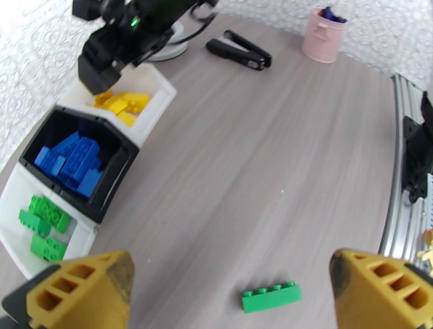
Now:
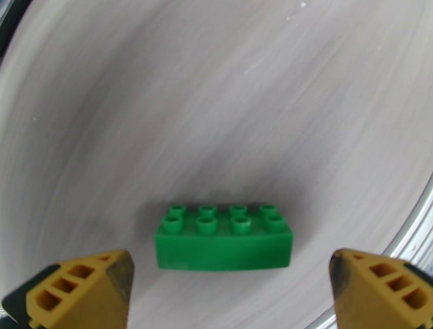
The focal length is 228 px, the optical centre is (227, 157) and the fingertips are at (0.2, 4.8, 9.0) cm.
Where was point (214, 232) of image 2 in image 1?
[267, 291]
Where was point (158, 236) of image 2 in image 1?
[243, 298]
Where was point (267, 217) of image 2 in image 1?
[288, 284]
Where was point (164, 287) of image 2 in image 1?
out of view
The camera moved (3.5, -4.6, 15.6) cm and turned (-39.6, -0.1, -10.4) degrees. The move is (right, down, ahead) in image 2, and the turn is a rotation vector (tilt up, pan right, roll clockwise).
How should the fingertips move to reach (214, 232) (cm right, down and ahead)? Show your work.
Match in image 1: (267, 291)
Lens distortion: too large to triangulate
Depth ≈ 9.7 cm
Right of the camera = (x - centre x) * depth / focal length = (214 - 227) * 9.7 / 228 = -0.6 cm
Down from the camera = (y - centre y) * depth / focal length = (232 - 157) * 9.7 / 228 = 3.2 cm
From the fingertips = (right, down, depth) - fingertips = (-0.6, 3.2, 9.7) - (0.2, 4.8, 9.0) = (-0.8, -1.6, 0.7) cm
Would the fingertips close on that exact spot? maybe
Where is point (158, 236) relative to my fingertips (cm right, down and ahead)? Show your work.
Match in image 1: (243, 298)
Lens distortion: too large to triangulate
Depth ≈ 9.3 cm
Right of the camera ≈ -3.1 cm
Down from the camera ≈ 3.5 cm
From the fingertips = (right, down, depth) - fingertips = (-3.1, 3.5, 9.3) - (0.2, 4.8, 9.0) = (-3.3, -1.3, 0.3) cm
Would the fingertips close on that exact spot? maybe
